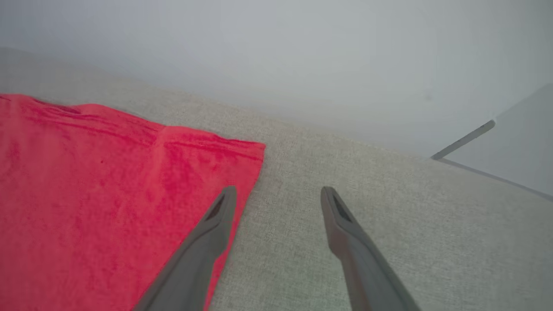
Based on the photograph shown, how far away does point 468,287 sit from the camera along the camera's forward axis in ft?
0.561

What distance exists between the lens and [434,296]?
0.547 feet

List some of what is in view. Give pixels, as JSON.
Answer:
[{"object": "pale wall", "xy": [276, 55]}, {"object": "garment", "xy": [107, 185]}]

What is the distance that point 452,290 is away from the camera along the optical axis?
0.556 feet
